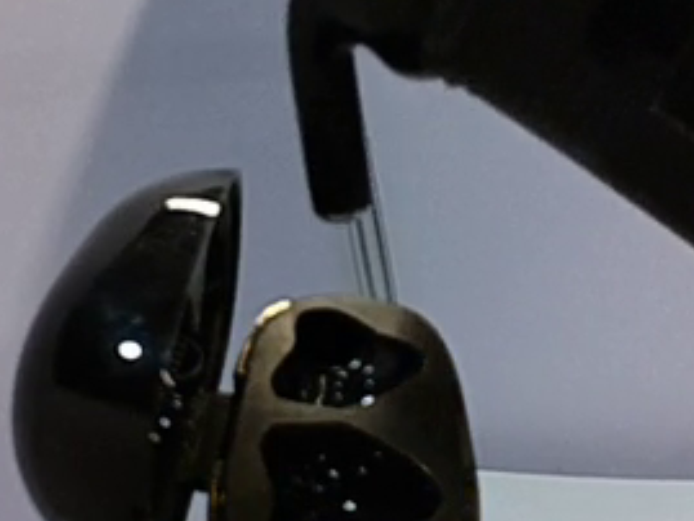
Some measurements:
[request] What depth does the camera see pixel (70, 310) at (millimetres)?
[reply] Approximately 83 mm.
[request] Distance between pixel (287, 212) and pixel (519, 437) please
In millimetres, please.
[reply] Approximately 372 mm.
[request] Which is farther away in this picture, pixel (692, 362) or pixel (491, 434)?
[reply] Pixel (491, 434).
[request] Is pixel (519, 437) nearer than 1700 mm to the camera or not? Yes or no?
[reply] Yes.
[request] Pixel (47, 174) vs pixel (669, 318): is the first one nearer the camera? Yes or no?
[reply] Yes.
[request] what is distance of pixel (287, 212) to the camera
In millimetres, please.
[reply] Approximately 941 mm.
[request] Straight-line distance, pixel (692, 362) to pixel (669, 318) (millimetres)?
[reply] Approximately 52 mm.
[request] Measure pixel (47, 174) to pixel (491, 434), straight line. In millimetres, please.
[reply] Approximately 596 mm.
